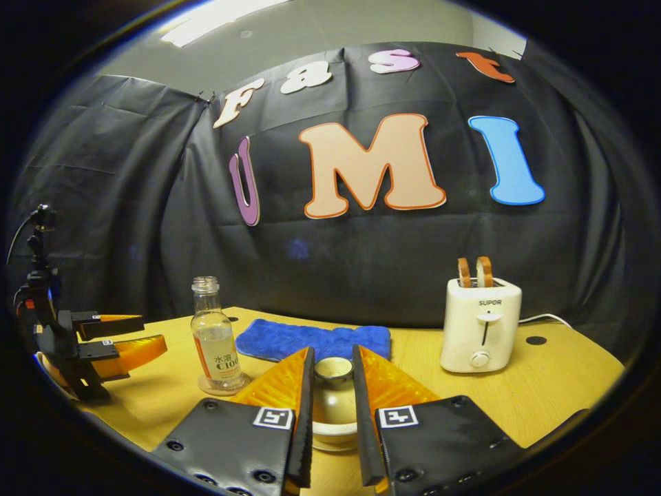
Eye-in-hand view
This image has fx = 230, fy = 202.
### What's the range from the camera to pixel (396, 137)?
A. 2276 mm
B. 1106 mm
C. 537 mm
C.

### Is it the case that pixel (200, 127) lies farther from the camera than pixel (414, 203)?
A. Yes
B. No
A.

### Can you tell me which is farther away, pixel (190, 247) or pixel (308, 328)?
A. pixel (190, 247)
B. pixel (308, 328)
A.

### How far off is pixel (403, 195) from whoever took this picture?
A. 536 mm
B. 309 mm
A.

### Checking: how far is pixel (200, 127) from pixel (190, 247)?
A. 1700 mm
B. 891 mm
B.

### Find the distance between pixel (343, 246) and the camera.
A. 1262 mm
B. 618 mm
B.

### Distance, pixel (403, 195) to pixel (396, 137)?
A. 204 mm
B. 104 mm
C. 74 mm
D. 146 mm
A.

